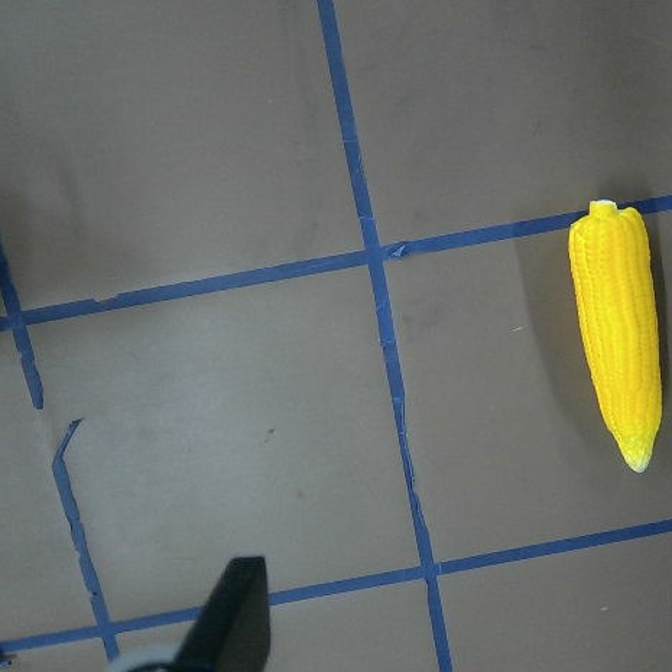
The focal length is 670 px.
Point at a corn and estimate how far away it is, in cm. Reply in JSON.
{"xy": [609, 242], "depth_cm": 42.1}
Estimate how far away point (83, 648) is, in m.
0.51
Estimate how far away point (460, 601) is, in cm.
51.8
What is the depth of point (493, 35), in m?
0.44
